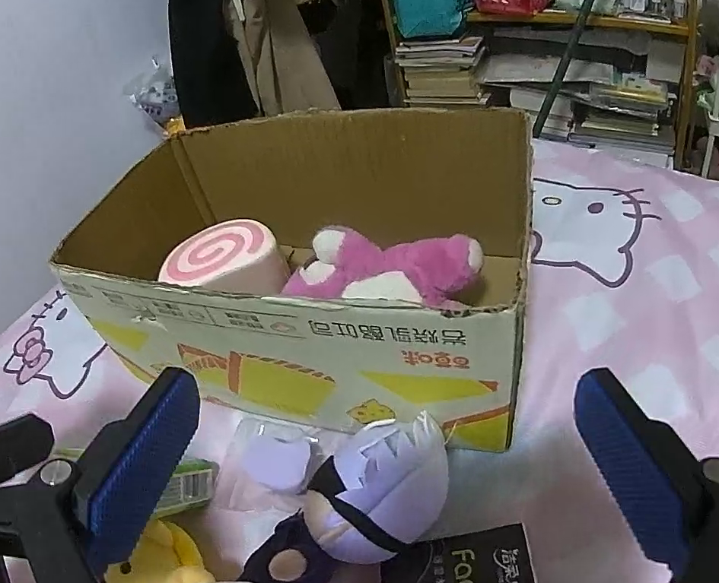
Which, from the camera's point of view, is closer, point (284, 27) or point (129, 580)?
point (129, 580)

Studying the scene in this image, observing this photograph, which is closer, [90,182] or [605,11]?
[605,11]

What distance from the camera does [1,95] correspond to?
2.596 feet

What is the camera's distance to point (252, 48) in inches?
38.59

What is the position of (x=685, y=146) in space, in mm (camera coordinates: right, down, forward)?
(711, -301, 810)

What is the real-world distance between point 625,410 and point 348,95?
45.17 inches

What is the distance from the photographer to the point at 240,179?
318 mm

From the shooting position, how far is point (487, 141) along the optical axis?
244 mm

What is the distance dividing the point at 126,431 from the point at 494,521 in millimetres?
177

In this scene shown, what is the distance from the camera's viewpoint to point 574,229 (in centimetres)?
31.4

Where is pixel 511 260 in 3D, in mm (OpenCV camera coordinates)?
(100, -19, 297)

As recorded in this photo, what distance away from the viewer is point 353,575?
192 mm

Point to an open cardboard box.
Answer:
[314,352]

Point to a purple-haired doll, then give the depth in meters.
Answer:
(375, 496), 0.157 meters

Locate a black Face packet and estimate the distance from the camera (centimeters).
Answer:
[462,580], 16.6 centimeters

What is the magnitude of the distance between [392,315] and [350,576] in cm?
13.4

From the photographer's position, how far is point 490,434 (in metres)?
0.20

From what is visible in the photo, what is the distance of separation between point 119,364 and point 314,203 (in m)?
0.19

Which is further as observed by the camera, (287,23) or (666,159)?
(287,23)

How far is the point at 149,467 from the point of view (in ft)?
0.27

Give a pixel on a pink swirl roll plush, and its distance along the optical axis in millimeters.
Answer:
(223,257), 276 millimeters

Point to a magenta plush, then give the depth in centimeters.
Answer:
[390,264], 25.3 centimeters
